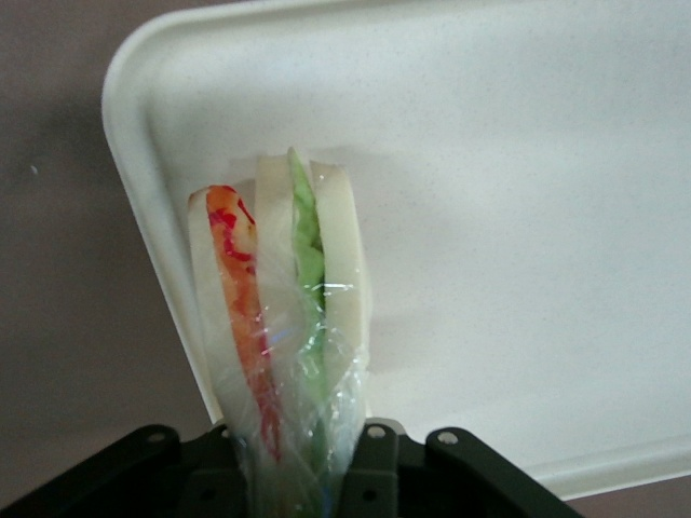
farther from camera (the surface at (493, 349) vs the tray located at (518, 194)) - the surface at (493, 349)
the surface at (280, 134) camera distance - 15.2 centimeters
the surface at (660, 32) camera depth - 15.6 centimeters
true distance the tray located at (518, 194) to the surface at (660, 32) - 7.5 centimeters
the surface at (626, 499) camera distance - 27.1 centimeters
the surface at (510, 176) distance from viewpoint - 17.1 centimeters
